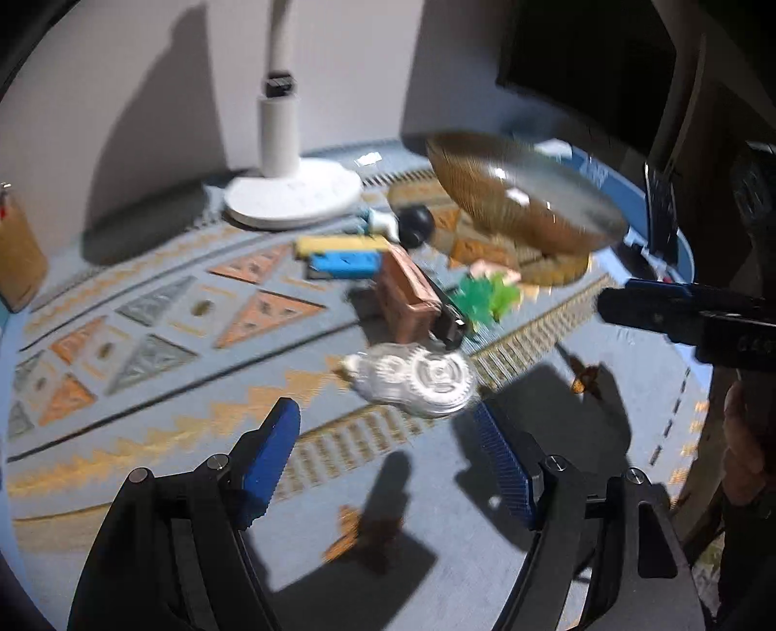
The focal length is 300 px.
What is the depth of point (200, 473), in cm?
6.4
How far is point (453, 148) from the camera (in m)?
0.352
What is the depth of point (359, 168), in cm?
37.1
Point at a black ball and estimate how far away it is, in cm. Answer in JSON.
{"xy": [416, 220], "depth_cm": 25.0}
